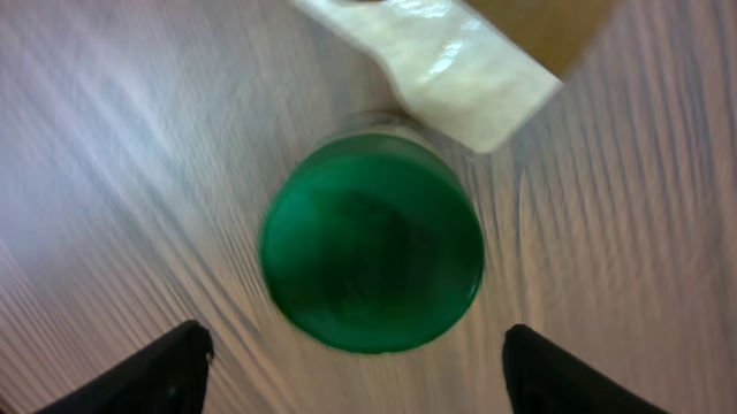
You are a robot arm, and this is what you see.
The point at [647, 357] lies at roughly 217mm from the camera.
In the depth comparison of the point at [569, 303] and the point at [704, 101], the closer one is the point at [704, 101].
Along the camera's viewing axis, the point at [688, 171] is 176mm out.
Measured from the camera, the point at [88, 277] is 218mm away.
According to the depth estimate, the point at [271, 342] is 228mm from the camera.
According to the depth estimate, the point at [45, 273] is 219mm from the camera.
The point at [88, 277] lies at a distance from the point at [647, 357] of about 332mm.
